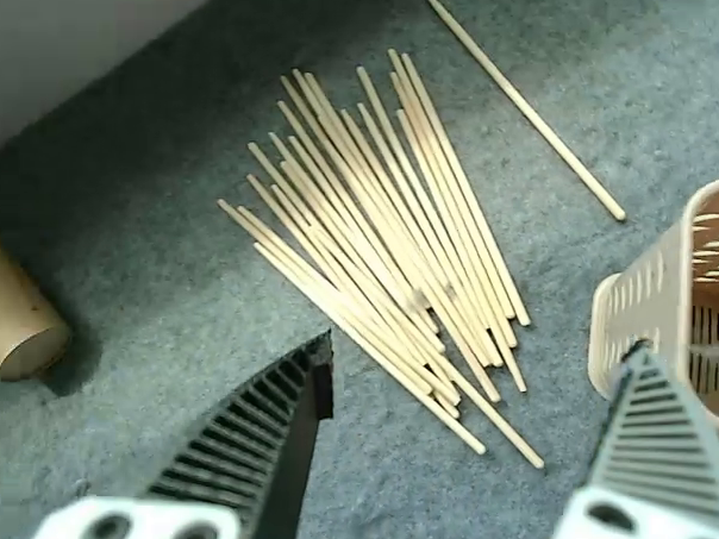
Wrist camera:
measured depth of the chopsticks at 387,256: 349mm.
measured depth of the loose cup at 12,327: 351mm.
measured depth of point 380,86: 370mm.
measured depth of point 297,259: 363mm.
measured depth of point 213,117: 399mm.
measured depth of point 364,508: 326mm.
